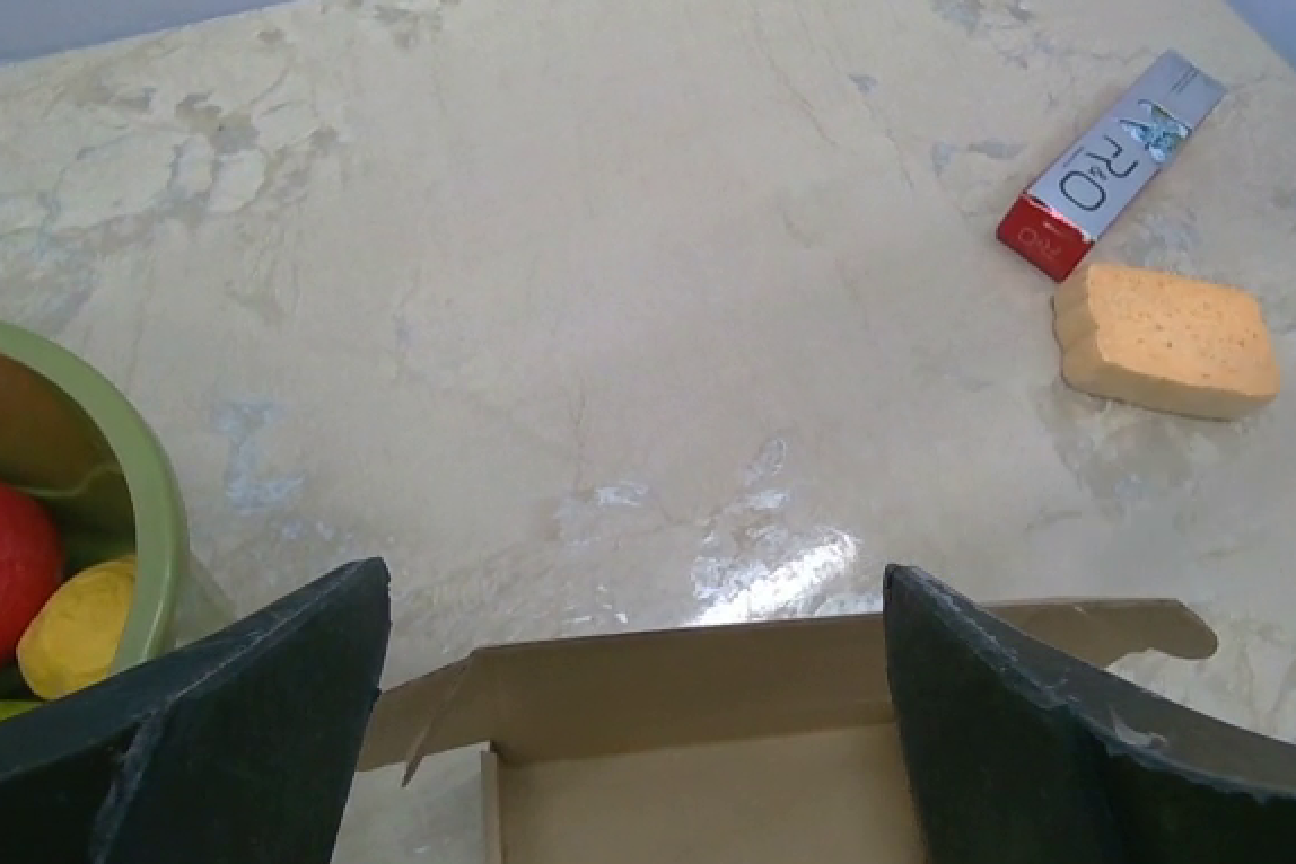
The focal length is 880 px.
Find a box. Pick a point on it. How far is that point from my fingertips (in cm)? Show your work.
Where the fingertips would meet: at (631, 581), depth ≈ 14.8 cm
Box: at (1089, 186), depth ≈ 49.4 cm
Forward = object depth − fingertip depth = 49.4 − 14.8 = 34.6 cm
Right of the fingertips ≈ 23.9 cm
Down from the fingertips ≈ -16.6 cm
Straight-line distance = √(forward² + right² + down²) = √(34.6² + 23.9² + (-16.6)²) = 45.2 cm
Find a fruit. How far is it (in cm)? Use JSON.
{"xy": [1, 540], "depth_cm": 27.5}
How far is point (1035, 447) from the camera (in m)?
0.462
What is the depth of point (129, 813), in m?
0.077
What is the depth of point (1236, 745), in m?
0.076
